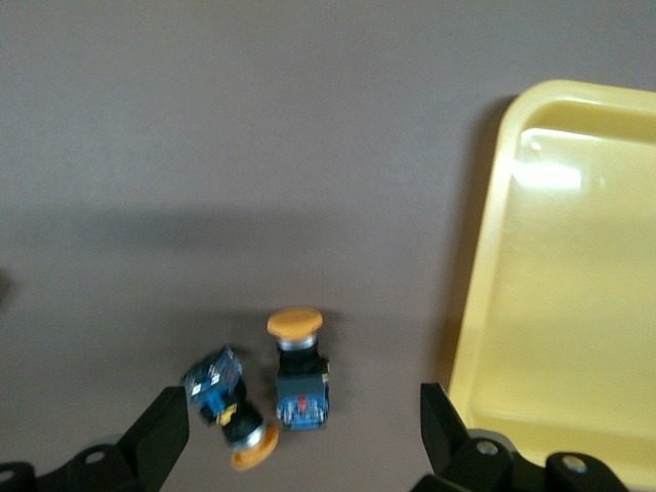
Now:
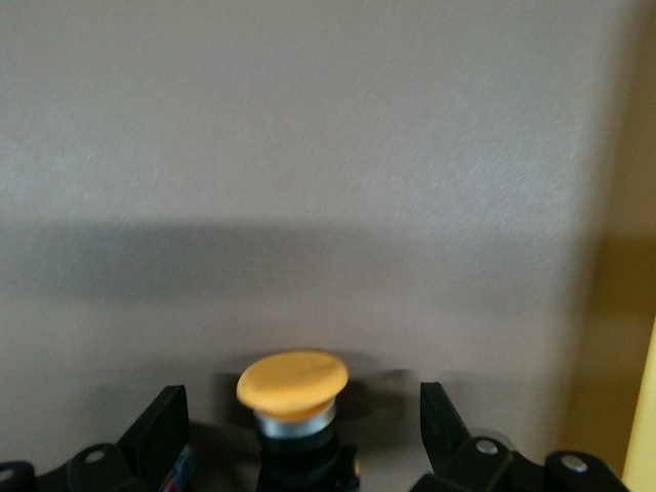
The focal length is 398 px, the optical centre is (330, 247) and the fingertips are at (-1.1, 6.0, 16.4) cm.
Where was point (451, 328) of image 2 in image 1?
[378, 289]
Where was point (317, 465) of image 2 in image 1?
[308, 363]
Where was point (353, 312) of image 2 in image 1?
[321, 275]
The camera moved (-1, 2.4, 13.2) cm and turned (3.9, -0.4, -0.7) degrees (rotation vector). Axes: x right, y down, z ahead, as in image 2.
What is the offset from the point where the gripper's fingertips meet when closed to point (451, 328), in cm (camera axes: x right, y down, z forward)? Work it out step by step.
Same point in image 1: (378, 289)
Lens distortion: small
Corrected for the turn = (378, 289) rotated by (-3.9, 0.4, 0.7) degrees = (381, 317)
Shift in x = 381 − 451 = -70 px
Pixels from centre = 381 − 330 = 51 px
Depth = (focal length × move right − pixels from centre × move ahead) / shift = (398 × (-1) − 51 × 13.2) / (-70) = (-398 − 673.2) / (-70) = -1071.2 / (-70) = 15.3 cm
Right of the camera = (x − centre x) × depth / focal length = (451 − 330) × 15.3 / 398 = 4.7 cm
Down from the camera = (y − centre y) × depth / focal length = (328 − 247) × 15.3 / 398 = 3.1 cm
Offset = (right, down, depth) − fingertips = (4.7, 3.1, 15.3) − (-1.1, 6.0, 16.4) = (5.8, -2.9, -1.1) cm
If I closed now, would that point be between the fingertips? no
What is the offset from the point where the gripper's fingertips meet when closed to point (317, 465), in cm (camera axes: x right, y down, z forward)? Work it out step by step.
Same point in image 1: (308, 363)
Lens distortion: small
Corrected for the turn = (308, 363) rotated by (-3.9, 0.4, 0.7) degrees = (309, 393)
Shift in y = 393 − 465 = -72 px
Pixels from centre = 393 − 247 = 146 px
Depth = (focal length × move down − pixels from centre × move ahead) / shift = (398 × 2.4 − 146 × 13.2) / (-72) = (955.2 − 1927.2) / (-72) = -972 / (-72) = 13.5 cm
Right of the camera = (x − centre x) × depth / focal length = (317 − 330) × 13.5 / 398 = -0.4 cm
Down from the camera = (y − centre y) × depth / focal length = (465 − 247) × 13.5 / 398 = 7.4 cm
Offset = (right, down, depth) − fingertips = (-0.4, 7.4, 13.5) − (-1.1, 6.0, 16.4) = (0.7, 1.4, -2.9) cm
If I closed now, would that point be between the fingertips? maybe
